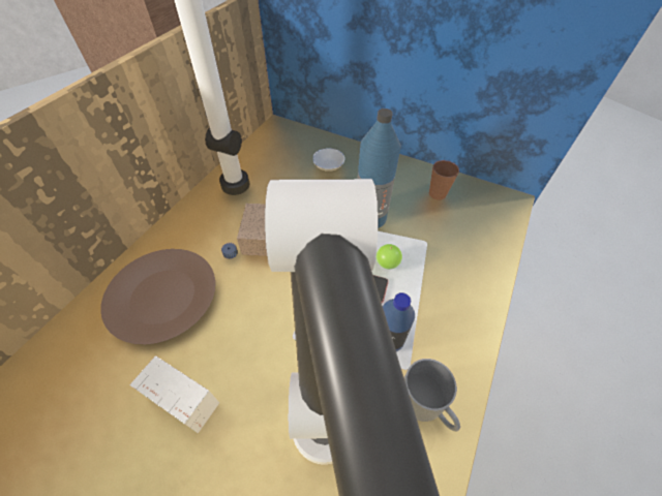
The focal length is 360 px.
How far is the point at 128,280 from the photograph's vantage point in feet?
2.726

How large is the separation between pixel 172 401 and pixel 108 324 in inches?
10.47

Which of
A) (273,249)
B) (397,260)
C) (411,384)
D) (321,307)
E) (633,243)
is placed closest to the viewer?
(321,307)

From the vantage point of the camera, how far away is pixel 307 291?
0.303 m

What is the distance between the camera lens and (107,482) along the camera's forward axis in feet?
1.977

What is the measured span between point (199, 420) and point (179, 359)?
5.81 inches

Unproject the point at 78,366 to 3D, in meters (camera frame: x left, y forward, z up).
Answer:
(0.505, 0.720, -0.236)

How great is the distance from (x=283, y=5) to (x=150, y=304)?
33.10 inches

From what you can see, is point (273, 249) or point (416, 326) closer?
point (273, 249)

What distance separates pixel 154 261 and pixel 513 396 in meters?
1.401

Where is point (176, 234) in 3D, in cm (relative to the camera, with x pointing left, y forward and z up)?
(39.9, 93.1, 3.6)

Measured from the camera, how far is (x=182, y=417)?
1.940 ft

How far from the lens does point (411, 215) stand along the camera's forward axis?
97.9 cm

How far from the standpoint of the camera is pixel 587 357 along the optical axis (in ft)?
5.049

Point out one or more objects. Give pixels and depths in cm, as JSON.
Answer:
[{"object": "plate", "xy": [157, 297], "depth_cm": 81.3}, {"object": "bottle", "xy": [380, 160], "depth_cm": 76.9}, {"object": "cup", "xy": [442, 182], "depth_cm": 95.5}, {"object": "bowl", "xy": [328, 159], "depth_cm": 111.3}]

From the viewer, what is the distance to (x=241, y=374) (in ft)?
2.340

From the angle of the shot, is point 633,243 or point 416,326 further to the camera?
point 633,243

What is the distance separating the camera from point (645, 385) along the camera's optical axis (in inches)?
57.76
